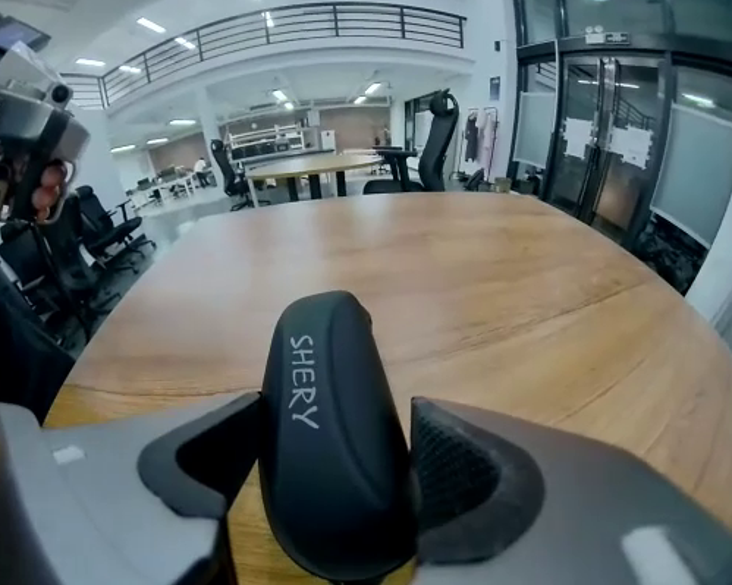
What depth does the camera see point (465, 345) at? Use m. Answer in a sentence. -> Point (465, 345) sits about 0.168 m away.
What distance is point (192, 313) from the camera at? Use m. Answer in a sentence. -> It's roughly 0.192 m from the lens.
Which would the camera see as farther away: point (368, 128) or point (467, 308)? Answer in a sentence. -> I think point (368, 128).
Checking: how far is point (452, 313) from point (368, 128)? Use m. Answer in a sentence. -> The distance is about 6.031 m.
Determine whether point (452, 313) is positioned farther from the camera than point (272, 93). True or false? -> False
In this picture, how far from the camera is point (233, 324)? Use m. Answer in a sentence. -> The camera is 0.182 m from point (233, 324).
